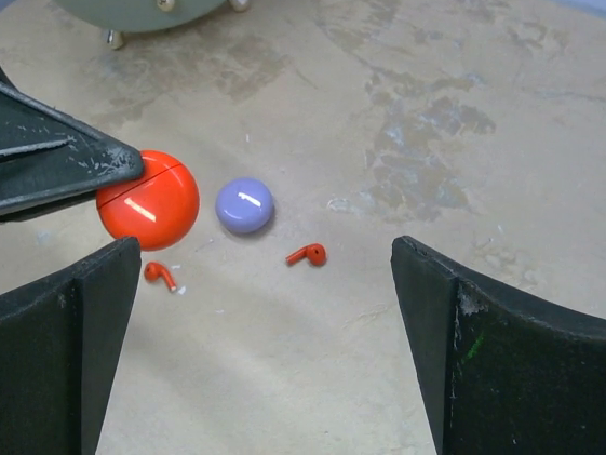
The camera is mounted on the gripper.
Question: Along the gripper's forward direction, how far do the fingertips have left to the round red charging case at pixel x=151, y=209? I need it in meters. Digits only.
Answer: 0.041

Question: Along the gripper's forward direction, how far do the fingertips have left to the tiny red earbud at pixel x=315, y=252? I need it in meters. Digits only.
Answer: 0.100

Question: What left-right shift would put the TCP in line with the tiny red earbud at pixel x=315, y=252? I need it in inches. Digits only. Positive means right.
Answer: 1.5

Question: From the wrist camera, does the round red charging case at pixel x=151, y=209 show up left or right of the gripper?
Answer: left

